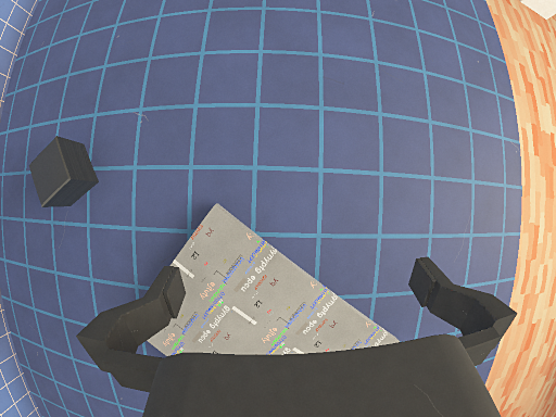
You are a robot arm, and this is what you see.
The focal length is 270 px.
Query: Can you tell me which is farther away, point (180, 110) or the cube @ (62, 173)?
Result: point (180, 110)
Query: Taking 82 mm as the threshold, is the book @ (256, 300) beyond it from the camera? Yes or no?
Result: yes
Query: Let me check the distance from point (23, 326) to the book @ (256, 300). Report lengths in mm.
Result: 298
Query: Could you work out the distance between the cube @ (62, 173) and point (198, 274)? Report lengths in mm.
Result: 131
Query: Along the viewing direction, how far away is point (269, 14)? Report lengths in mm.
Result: 197
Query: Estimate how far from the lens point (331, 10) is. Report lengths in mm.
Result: 198
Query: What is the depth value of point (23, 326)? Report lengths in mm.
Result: 198
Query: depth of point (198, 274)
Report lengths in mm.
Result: 190
